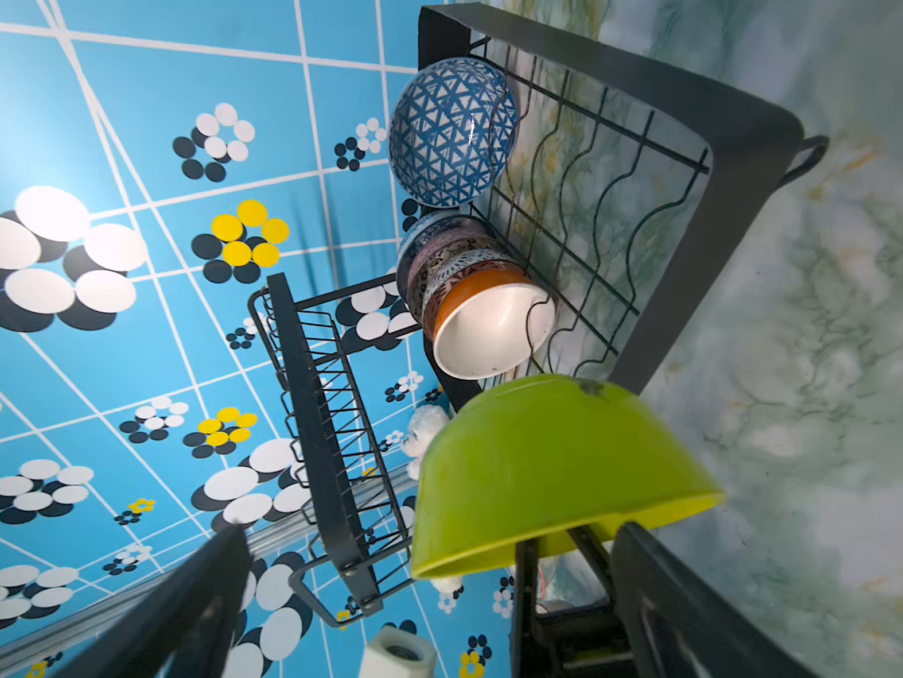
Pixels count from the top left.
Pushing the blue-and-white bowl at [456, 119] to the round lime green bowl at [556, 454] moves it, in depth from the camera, closer
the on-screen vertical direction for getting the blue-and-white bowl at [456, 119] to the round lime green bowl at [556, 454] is down
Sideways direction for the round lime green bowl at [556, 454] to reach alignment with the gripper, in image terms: left.
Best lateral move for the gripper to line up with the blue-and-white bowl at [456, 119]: right.
